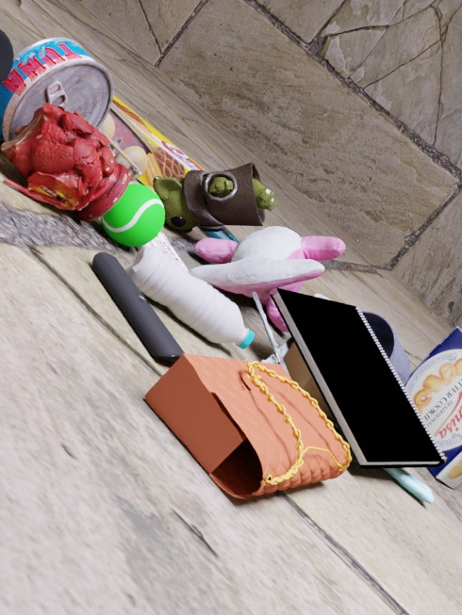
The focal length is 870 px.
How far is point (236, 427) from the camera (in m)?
0.633
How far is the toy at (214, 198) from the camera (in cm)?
111.5
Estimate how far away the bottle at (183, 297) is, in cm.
82.2
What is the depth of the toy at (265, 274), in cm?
105.6
